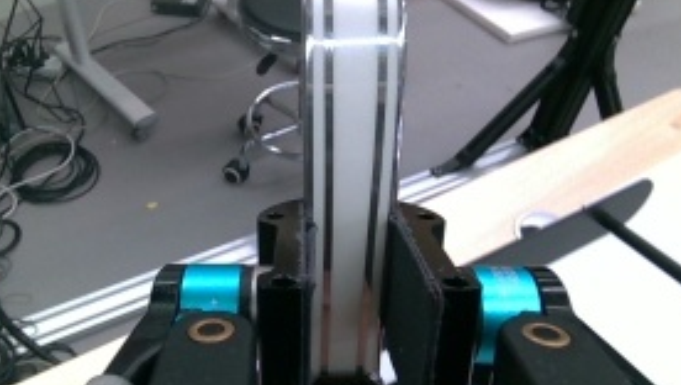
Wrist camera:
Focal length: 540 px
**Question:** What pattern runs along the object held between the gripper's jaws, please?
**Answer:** Lengthwise light and dark stripes.

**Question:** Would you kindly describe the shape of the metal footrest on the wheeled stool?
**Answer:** A curved ring.

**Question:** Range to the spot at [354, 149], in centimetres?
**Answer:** 9.1 cm

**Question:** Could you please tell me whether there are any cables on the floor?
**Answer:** Yes, on the left.

